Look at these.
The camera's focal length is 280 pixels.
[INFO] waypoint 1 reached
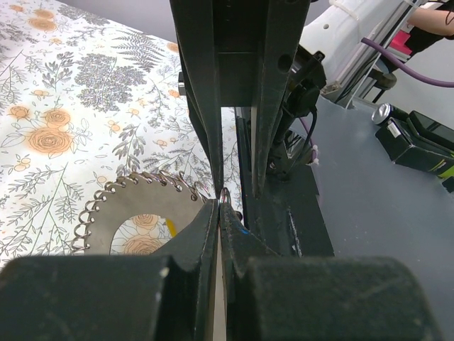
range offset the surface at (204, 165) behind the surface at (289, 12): 0.238 meters
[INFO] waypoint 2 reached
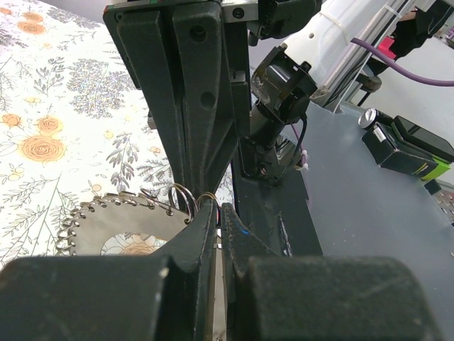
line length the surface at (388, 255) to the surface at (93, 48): 0.598 meters
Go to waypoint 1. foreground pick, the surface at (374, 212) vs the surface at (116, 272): the surface at (116, 272)
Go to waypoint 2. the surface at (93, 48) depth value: 0.487 meters
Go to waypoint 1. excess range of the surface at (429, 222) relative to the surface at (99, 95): 0.098 meters
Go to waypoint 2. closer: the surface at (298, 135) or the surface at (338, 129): the surface at (298, 135)
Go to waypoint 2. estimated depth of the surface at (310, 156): 0.527 meters
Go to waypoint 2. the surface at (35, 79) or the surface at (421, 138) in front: the surface at (35, 79)
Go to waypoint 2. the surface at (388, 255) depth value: 0.424 meters
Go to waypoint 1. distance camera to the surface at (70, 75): 0.398 meters
